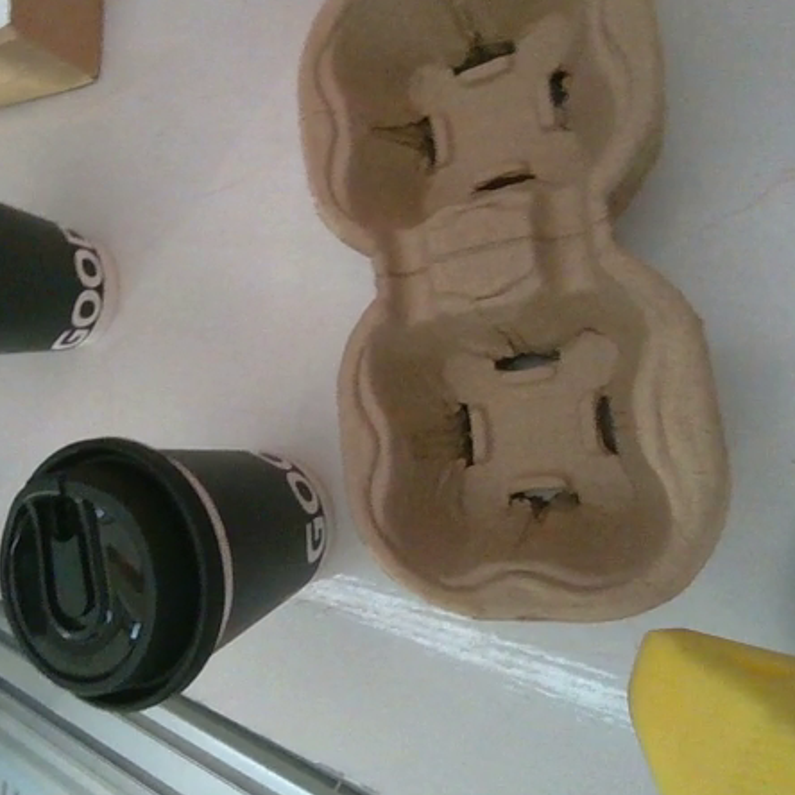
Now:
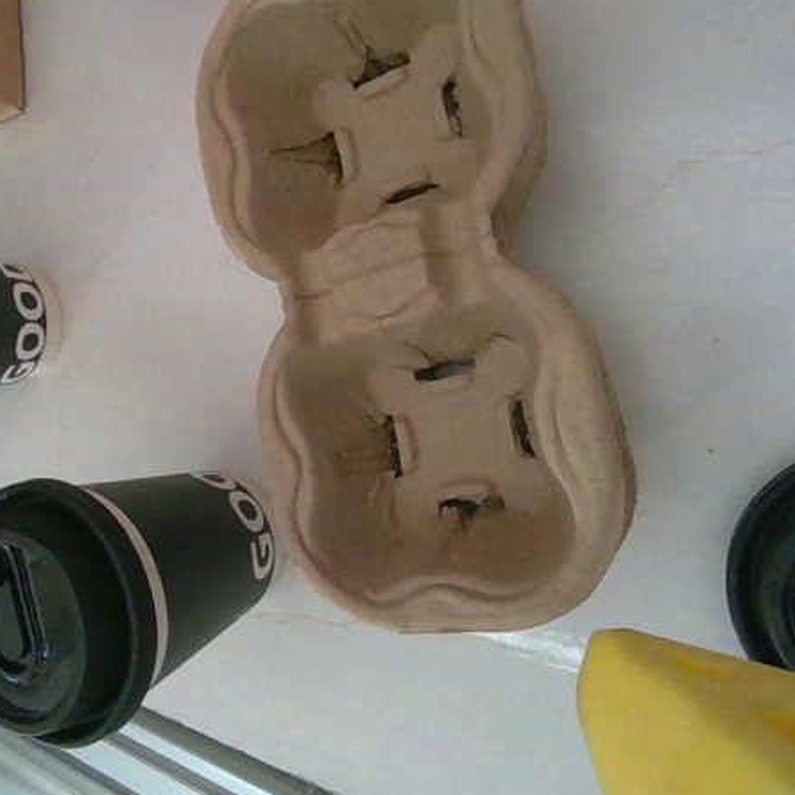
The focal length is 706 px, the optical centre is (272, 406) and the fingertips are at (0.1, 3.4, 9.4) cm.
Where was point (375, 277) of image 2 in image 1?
[478, 257]
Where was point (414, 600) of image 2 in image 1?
[491, 586]
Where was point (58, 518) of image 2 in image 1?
[132, 476]
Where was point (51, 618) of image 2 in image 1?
[119, 576]
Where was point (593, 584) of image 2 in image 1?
[689, 578]
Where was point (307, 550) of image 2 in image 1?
[378, 530]
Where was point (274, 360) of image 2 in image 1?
[361, 335]
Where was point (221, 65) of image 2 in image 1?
[329, 37]
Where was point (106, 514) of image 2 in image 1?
[180, 477]
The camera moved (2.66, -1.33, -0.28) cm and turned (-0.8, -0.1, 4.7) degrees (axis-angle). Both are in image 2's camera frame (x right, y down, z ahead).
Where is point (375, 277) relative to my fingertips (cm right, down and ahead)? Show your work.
In image 1: (478, 257)
Lens distortion: small
Without the rotation = (478, 257) rotated by (0.8, 0.1, -4.7) degrees = (467, 230)
Parallax in x = 467 - 375 = 92 px
Pixels from centre = 467 - 272 = 195 px
Depth = (focal length × move right - pixels from centre × move ahead) / parallax = (706 × 2.66 - 195 × (-0.28)) / 92 = (1877.96 - (-54.6)) / 92 = 1932.56 / 92 = 21.0 cm
Right of the camera = (x - centre x) × depth / focal length = (375 - 272) × 21.0 / 706 = 3.1 cm
Down from the camera = (y - centre y) × depth / focal length = (277 - 406) × 21.0 / 706 = -3.8 cm
From the fingertips = (right, down, depth) - fingertips = (3.1, -3.8, 21.0) - (0.1, 3.4, 9.4) = (3.0, -7.2, 11.6) cm
Between the fingers? no
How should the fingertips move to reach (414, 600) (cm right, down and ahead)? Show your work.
In image 1: (491, 586)
Lens distortion: small
Without the rotation = (491, 586) rotated by (0.8, 0.1, -4.7) degrees = (505, 557)
Parallax in x = 505 - 414 = 91 px
Pixels from centre = 505 - 272 = 233 px
Depth = (focal length × move right - pixels from centre × move ahead) / parallax = (706 × 2.66 - 233 × (-0.28)) / 91 = (1877.96 - (-65.24)) / 91 = 1943.2 / 91 = 21.4 cm
Right of the camera = (x - centre x) × depth / focal length = (414 - 272) × 21.4 / 706 = 4.3 cm
Down from the camera = (y - centre y) × depth / focal length = (600 - 406) × 21.4 / 706 = 5.9 cm
From the fingertips = (right, down, depth) - fingertips = (4.3, 5.9, 21.4) - (0.1, 3.4, 9.4) = (4.2, 2.5, 12.0) cm
Between the fingers? no
